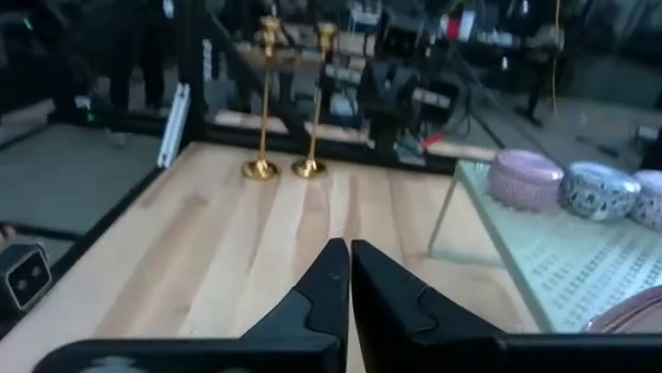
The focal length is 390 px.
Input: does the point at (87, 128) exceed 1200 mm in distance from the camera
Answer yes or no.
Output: No.
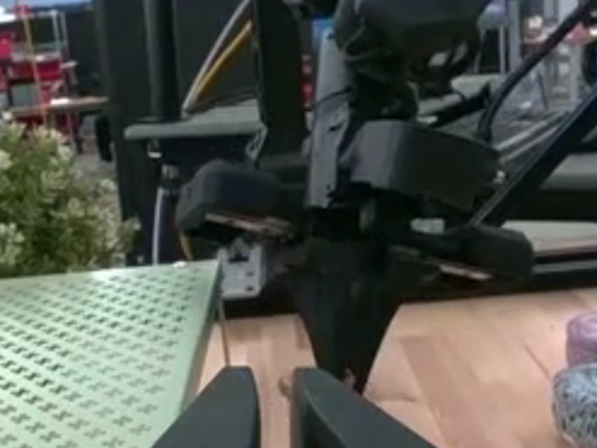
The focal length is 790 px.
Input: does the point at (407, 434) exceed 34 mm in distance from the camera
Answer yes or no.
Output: Yes.
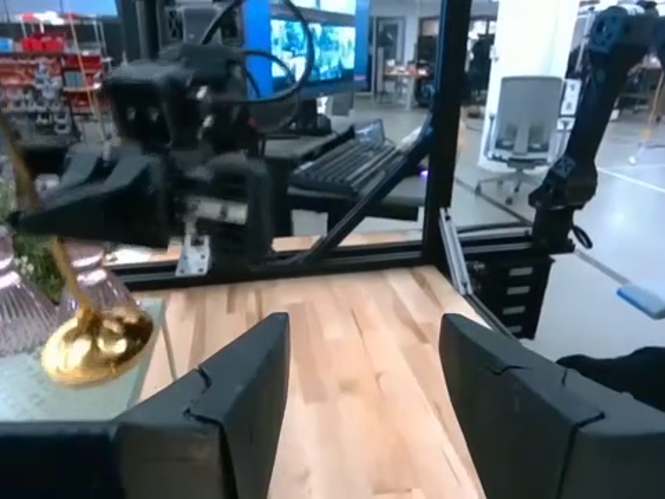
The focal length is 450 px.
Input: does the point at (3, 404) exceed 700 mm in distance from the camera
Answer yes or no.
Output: No.
